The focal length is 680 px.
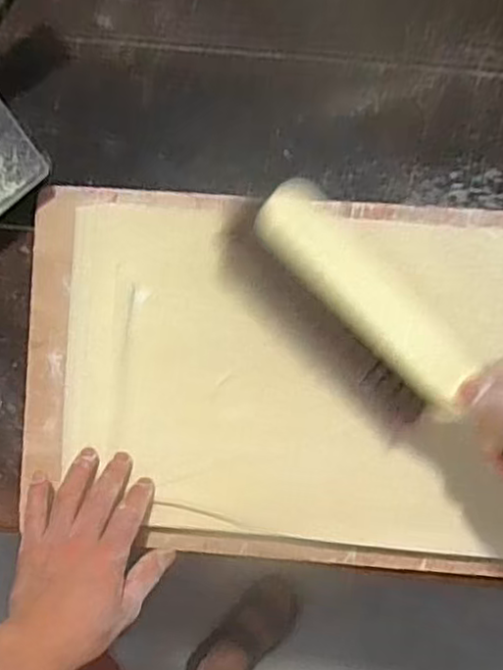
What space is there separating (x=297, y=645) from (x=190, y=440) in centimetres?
90.7

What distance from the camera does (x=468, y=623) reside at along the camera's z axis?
51.68 inches

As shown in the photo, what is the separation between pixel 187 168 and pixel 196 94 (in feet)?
0.205

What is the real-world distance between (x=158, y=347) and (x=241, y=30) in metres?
0.281

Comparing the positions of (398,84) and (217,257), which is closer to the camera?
(217,257)

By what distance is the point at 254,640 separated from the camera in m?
1.269

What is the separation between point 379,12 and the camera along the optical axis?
65.9cm

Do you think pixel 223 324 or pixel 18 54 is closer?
pixel 223 324

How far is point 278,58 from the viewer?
2.134ft

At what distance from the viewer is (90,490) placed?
50.6cm

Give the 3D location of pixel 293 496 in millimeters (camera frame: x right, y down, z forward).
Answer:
(36, 138, 571)

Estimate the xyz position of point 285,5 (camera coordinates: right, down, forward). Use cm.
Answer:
(2.2, -26.3, 66.2)

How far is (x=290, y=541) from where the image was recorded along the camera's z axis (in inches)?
22.45

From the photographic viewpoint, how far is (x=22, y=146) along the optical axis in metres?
0.586

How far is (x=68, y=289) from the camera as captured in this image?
1.928 ft

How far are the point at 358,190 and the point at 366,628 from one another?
969 mm

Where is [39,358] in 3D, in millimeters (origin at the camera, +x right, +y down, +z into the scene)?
(-184, 20, 581)

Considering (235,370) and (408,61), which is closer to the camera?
(235,370)

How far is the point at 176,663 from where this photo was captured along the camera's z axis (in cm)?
121.7

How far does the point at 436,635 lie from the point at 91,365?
3.480ft

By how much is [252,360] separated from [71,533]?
0.202 metres
